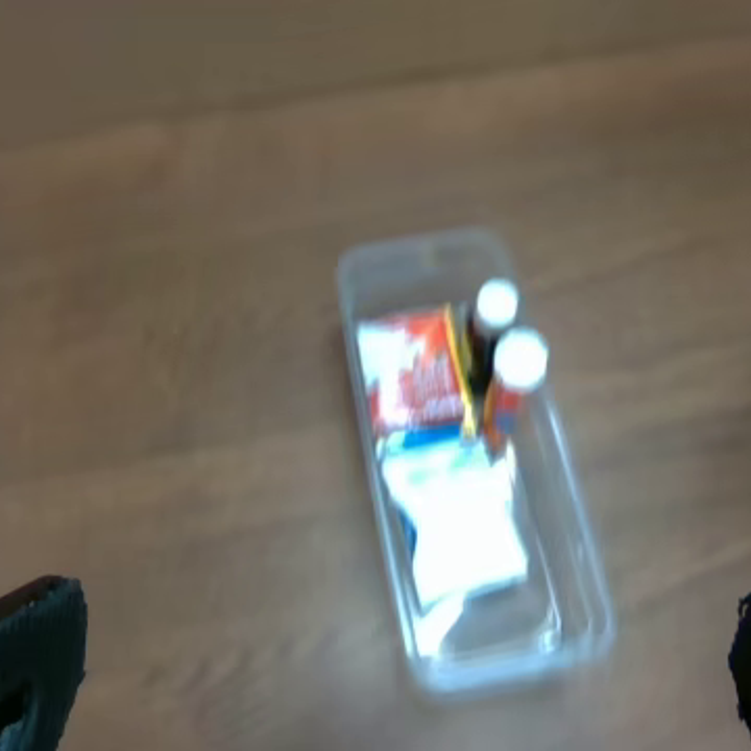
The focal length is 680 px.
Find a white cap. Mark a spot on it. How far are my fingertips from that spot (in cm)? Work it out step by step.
Where the fingertips would meet: at (399, 618), depth ≈ 9.5 cm
White cap: at (522, 347), depth ≈ 44.1 cm
Forward = object depth - fingertip depth = 44.1 - 9.5 = 34.6 cm
Right of the fingertips ≈ 7.6 cm
Down from the fingertips ≈ -5.4 cm
Total distance = √(forward² + right² + down²) = √(34.6² + 7.6² + (-5.4)²) = 35.8 cm
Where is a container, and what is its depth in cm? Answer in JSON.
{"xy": [503, 637], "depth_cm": 50.0}
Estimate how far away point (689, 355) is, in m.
0.590
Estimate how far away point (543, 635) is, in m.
0.501
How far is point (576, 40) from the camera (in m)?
0.720
